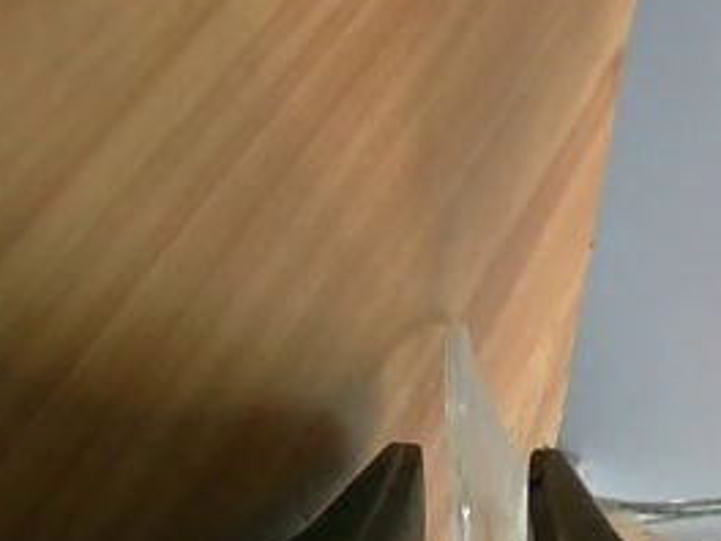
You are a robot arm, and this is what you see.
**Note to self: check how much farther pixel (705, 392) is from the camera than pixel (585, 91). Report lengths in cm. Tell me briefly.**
Approximately 19.1 cm.

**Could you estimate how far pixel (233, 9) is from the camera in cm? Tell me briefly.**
Pixel (233, 9) sits about 8.0 cm away.

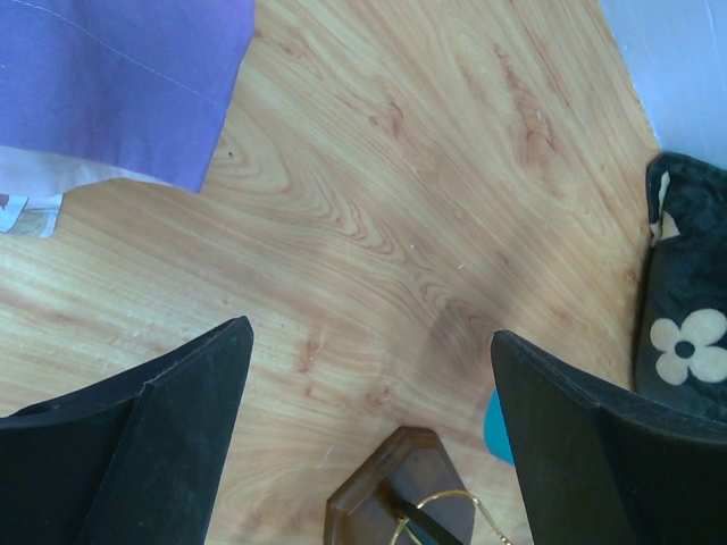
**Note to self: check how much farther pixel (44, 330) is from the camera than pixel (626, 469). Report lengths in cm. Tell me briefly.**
Approximately 15.7 cm.

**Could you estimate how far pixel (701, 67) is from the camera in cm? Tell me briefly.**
Pixel (701, 67) sits about 43.7 cm away.

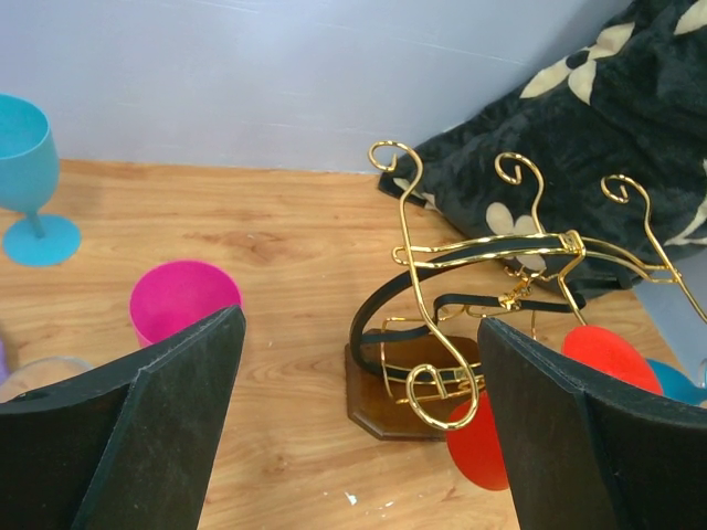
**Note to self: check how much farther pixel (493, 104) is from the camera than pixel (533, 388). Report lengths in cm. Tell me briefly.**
Approximately 56.0 cm.

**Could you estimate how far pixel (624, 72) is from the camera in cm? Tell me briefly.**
Pixel (624, 72) sits about 50.5 cm away.

